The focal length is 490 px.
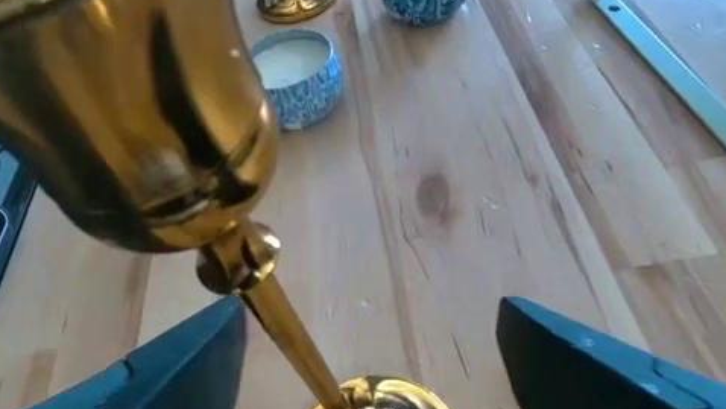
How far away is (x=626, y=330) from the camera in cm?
19.8

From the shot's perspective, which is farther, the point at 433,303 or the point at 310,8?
the point at 310,8

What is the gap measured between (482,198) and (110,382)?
0.21 meters

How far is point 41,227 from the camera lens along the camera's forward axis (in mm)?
289

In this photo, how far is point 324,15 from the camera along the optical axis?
0.38 meters

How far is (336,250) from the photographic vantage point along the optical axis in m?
0.24

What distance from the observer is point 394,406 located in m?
0.19

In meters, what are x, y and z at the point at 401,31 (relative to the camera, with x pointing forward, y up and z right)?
(0.350, 0.120, 0.026)

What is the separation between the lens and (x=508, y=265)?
0.737 feet

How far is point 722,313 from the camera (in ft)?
0.65

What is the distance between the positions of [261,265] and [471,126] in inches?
9.18

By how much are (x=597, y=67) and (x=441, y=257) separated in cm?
15.6

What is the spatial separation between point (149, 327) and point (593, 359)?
0.21m

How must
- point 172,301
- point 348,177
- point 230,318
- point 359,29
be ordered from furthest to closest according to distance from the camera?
point 359,29, point 348,177, point 172,301, point 230,318

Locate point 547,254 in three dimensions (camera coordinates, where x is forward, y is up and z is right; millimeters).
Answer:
(225, -23, 83)

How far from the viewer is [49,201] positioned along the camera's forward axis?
0.994 ft

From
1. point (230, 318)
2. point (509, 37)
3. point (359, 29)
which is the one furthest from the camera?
point (359, 29)

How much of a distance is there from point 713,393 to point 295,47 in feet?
0.93

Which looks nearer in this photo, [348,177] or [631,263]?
[631,263]

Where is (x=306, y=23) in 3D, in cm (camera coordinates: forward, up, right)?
(37.7, 13.6, -4.4)

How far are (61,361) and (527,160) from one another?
25.6cm

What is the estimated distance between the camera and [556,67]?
0.986 ft

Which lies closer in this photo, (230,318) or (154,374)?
(154,374)
